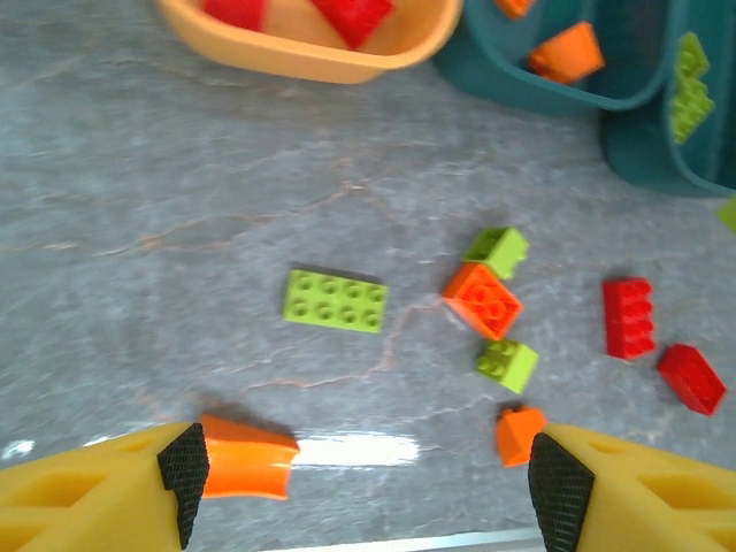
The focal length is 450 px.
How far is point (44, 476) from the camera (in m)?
0.068
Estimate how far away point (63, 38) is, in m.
0.234
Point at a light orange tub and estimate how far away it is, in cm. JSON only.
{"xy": [297, 45], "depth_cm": 21.3}
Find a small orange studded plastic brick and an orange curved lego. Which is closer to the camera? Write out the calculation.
Small orange studded plastic brick: pixel (476, 296), depth ≈ 31.6 cm
Orange curved lego: pixel (251, 459), depth ≈ 25.9 cm
Depths: 25.9 < 31.6
Answer: orange curved lego
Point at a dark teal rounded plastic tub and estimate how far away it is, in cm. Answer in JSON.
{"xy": [484, 56], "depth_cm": 25.3}
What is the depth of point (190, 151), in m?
0.259
